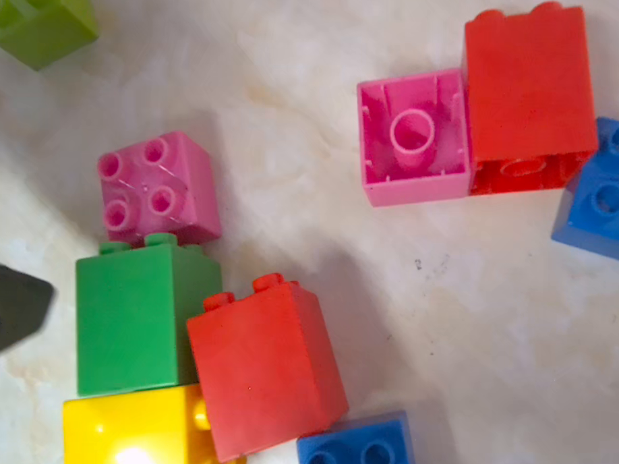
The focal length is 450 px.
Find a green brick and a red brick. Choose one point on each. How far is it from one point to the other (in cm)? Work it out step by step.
Green brick: pixel (132, 320), depth: about 13.6 cm
Red brick: pixel (264, 368), depth: about 12.8 cm
Difference in the image plane: about 4.3 cm
Depth difference = 13.6 - 12.8 = 0.8 cm
Distance = sqrt(difference in the image plane^2 + depth difference^2) = sqrt(4.3^2 + 0.8^2) = 4.4 cm
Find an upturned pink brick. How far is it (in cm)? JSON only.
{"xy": [413, 137], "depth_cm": 14.5}
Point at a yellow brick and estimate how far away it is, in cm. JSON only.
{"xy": [129, 453], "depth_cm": 13.1}
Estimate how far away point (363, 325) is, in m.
0.154
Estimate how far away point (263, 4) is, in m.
0.176
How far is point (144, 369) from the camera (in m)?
0.133
